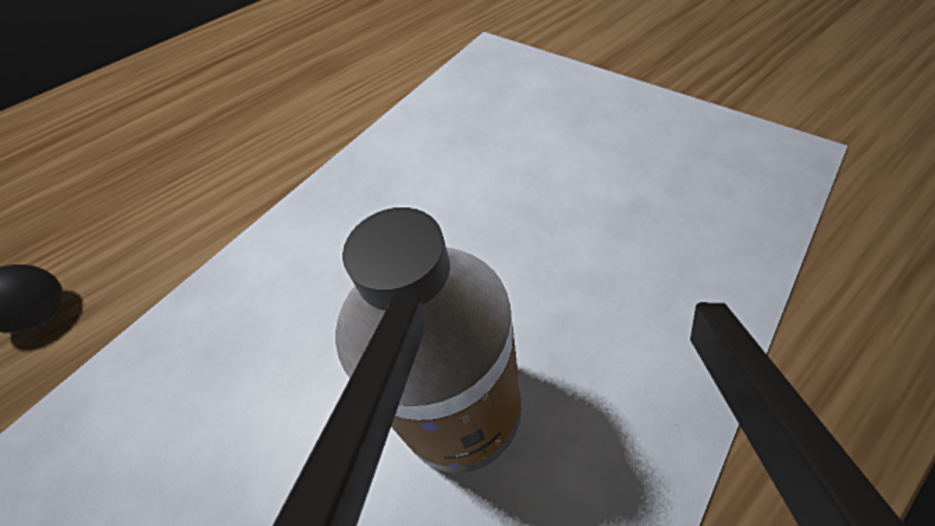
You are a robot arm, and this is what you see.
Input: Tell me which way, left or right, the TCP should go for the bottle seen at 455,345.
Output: left
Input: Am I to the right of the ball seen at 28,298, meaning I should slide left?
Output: yes
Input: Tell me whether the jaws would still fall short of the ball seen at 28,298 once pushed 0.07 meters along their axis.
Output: yes
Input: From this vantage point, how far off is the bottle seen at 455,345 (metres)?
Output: 0.156 meters
